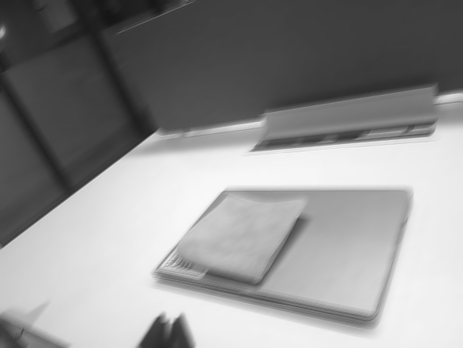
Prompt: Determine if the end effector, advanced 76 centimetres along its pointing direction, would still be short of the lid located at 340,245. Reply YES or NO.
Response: NO

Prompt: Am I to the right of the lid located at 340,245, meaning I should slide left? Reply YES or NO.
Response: NO

